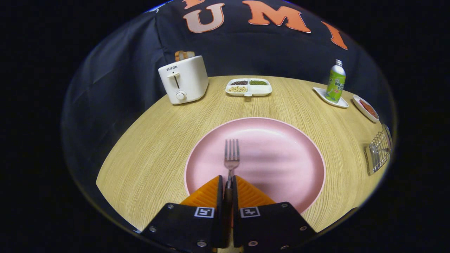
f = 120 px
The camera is 6.8 inches above the table.
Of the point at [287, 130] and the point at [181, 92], the point at [181, 92] is higher.
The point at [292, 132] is 0.9 inches above the table.
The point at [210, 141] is 0.8 inches above the table.
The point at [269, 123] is 0.8 inches above the table.
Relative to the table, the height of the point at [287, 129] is 0.9 inches.
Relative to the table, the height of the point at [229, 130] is 0.7 inches.
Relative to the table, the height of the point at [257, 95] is 0.0 inches.
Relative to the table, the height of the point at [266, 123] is 0.8 inches.
